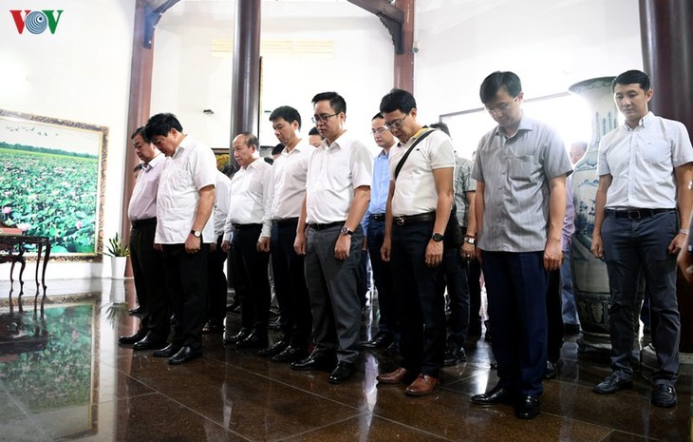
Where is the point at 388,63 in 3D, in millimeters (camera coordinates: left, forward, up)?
(-738, 8336, 2754)

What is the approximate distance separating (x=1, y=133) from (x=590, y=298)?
302 inches

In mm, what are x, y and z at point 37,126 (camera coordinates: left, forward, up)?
(4568, 7051, 1389)

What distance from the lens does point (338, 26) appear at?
8352mm

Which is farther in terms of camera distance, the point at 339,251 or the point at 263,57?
the point at 263,57

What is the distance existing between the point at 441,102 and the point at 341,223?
598cm

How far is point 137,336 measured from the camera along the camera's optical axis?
3080mm

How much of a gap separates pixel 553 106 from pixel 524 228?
571 centimetres

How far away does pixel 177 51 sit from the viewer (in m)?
8.35

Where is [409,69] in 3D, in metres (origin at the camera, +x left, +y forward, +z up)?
(-1.08, 8.18, 2.59)

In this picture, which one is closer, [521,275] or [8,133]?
[521,275]

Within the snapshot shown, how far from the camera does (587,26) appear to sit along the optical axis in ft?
21.4

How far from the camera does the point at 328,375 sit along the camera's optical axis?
2.38m

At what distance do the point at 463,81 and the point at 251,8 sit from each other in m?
3.52

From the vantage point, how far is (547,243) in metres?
1.86

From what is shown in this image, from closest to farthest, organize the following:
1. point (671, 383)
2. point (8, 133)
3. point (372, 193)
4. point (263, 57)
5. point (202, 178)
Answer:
point (671, 383)
point (202, 178)
point (372, 193)
point (8, 133)
point (263, 57)

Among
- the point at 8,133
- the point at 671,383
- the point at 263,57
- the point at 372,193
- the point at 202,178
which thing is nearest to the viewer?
the point at 671,383

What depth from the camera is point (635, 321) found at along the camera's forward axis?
7.47ft

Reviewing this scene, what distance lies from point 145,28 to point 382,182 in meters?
6.67

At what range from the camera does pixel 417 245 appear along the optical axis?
2088mm

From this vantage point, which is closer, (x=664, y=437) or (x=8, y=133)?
(x=664, y=437)

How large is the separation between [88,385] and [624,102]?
8.99 ft

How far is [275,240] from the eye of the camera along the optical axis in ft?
9.29
